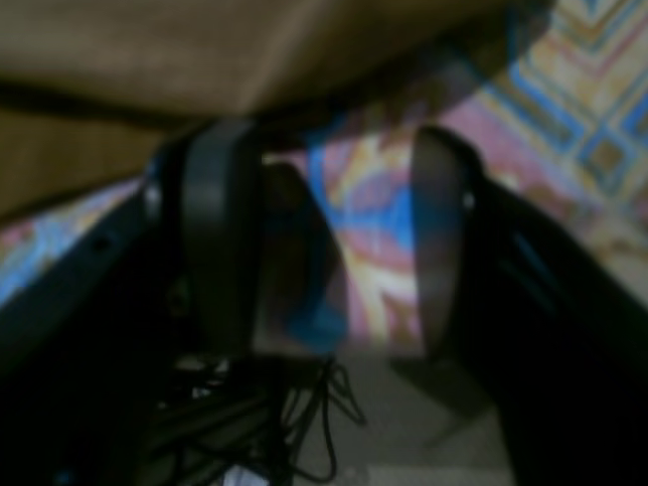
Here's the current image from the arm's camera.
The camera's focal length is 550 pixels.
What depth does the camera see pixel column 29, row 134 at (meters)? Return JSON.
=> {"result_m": 0.135}
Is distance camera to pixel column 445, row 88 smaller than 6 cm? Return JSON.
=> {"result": false}
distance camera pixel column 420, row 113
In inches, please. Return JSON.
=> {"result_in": 4.9}
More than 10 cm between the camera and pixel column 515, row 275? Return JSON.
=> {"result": false}
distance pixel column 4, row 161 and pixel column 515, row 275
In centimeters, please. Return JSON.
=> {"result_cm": 12.2}
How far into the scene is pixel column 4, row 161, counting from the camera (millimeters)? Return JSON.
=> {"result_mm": 134}
